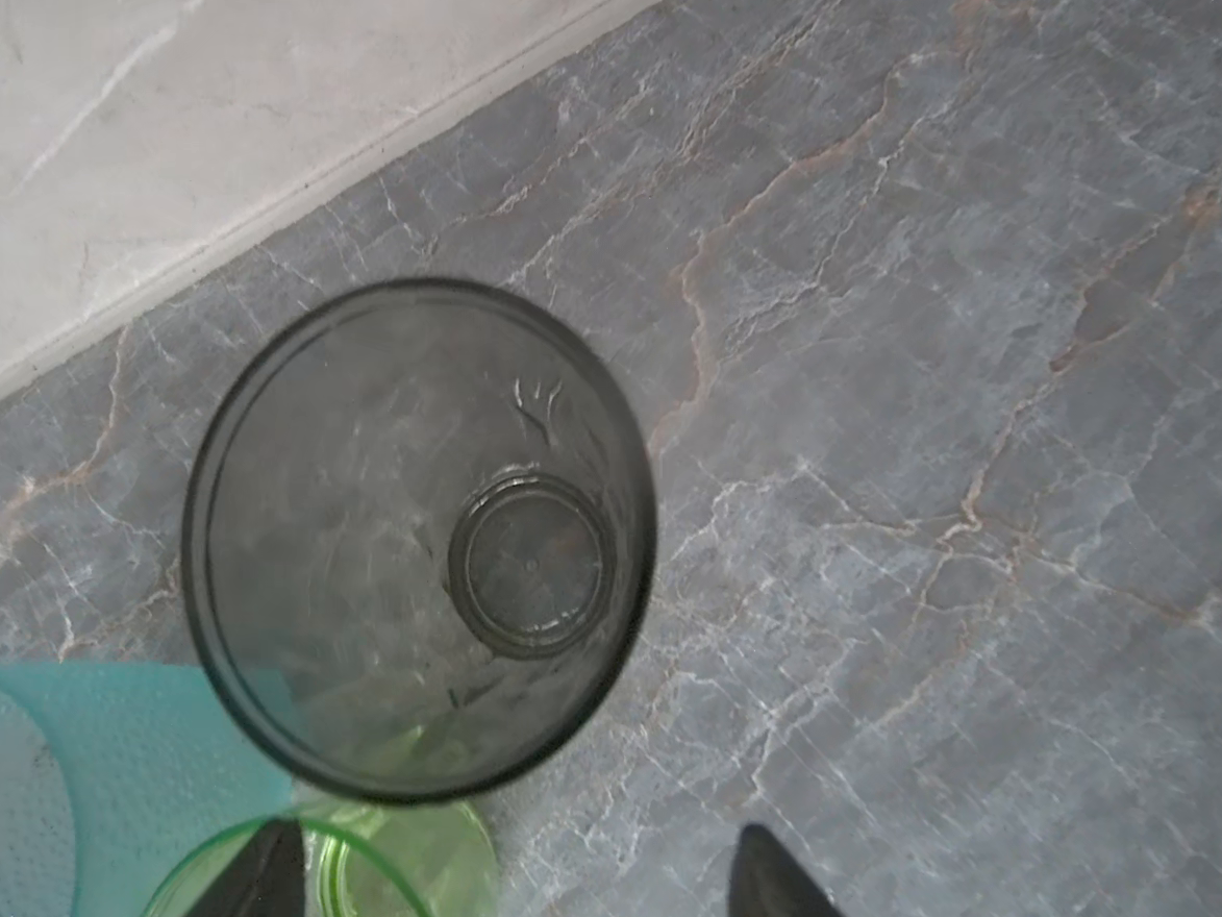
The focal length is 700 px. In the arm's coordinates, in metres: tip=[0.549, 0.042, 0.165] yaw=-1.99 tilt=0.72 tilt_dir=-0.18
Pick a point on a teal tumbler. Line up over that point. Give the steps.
Teal tumbler: at (75, 785)
Going straight down, the gripper lands at: (599, 717)
Error right in the picture ~ -0.103 m
Error up in the picture ~ -0.002 m
Picture right, in the arm's axes = (cos(yaw), sin(yaw)) = (cos(-1.99), sin(-1.99)) = (-0.407, -0.913)
Picture up, in the arm's axes = (-sin(yaw), cos(yaw)) = (0.913, -0.407)
Move = error right * picture right + error up * picture up = -0.103 * (-0.407, -0.913) + (-0.002) * (0.913, -0.407) = (0.040, 0.095) m
Target = tip + move = (0.549, 0.042) + (0.040, 0.095) = (0.589, 0.137) m
Distance to move = sqrt(0.040**2 + 0.095**2) = 0.103 m
Lined up to begin with (within 0.02 m)? 0.103 >= 0.02, so no
